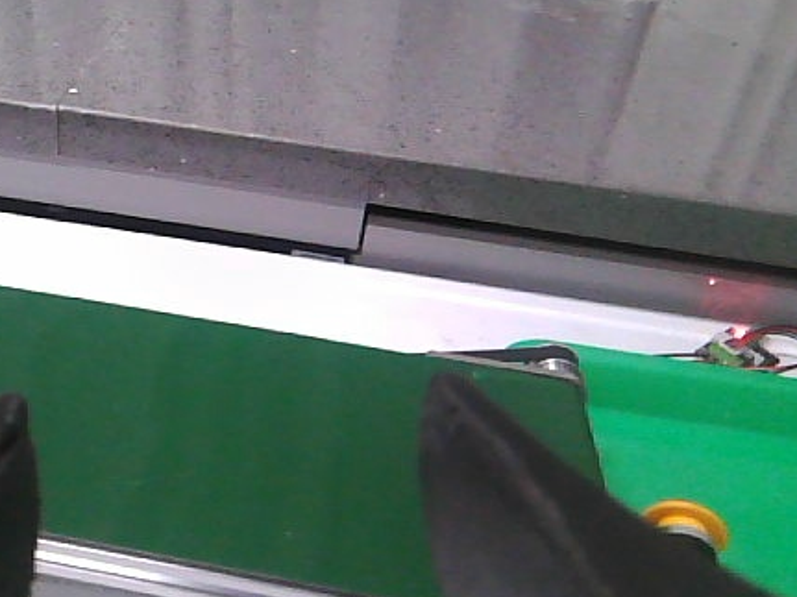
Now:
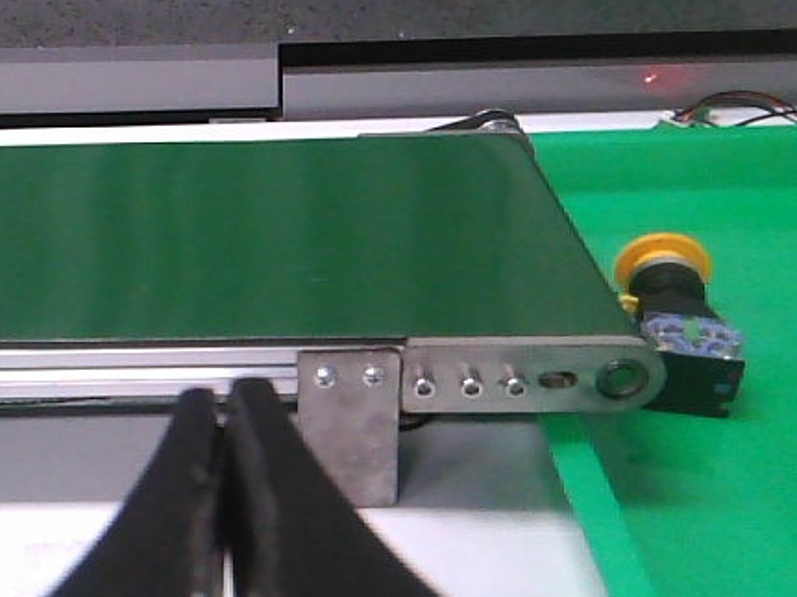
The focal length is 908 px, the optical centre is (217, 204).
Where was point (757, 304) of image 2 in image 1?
[762, 571]
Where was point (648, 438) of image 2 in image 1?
out of view
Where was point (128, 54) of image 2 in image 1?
[229, 185]
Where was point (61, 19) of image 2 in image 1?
[175, 149]
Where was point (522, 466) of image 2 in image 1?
out of view
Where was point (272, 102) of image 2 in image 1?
[353, 245]
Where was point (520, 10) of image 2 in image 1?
[599, 215]
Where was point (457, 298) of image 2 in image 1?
hidden
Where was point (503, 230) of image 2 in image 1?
hidden
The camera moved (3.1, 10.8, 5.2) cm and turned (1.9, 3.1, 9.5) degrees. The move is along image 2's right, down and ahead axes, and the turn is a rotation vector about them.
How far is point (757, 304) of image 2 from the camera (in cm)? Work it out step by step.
Same point in image 1: (762, 571)
Lens distortion: small
With the camera's turn undone = (762, 571) rotated by (-1.9, -3.1, -9.5) degrees = (757, 504)
Disparity in y = 504 - 304 = 200 px
Pixels from centre = 504 - 204 = 300 px
Depth = (focal length × move down - pixels from centre × move ahead) / disparity = (908 × 10.8 - 300 × 5.2) / 200 = (9806.4 - 1560) / 200 = 8246.4 / 200 = 41.2 cm
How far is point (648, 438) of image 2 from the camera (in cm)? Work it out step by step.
Same point in image 1: out of view, so can't triangulate
Depth by eye ≈ 34.3 cm
